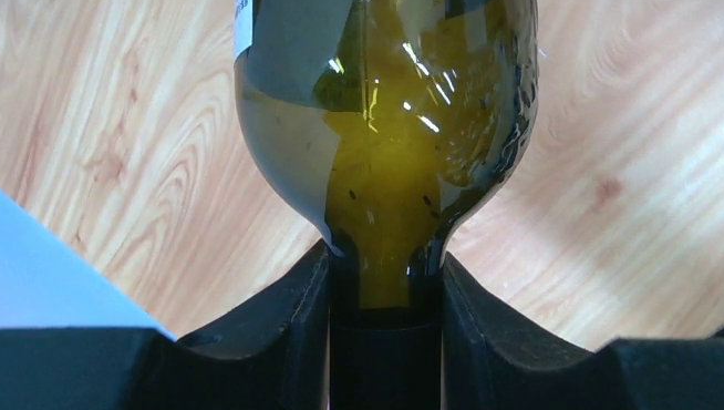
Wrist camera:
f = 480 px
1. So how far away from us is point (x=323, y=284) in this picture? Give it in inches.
About 4.5 in.
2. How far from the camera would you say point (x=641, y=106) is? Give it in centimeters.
I'd estimate 27.5 cm.
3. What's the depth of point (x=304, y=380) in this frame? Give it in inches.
3.7 in from the camera.
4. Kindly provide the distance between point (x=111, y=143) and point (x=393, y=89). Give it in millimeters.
Approximately 391 mm.
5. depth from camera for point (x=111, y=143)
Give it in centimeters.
Point (x=111, y=143) sits about 41.3 cm away.
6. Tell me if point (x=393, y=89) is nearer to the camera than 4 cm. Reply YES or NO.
NO
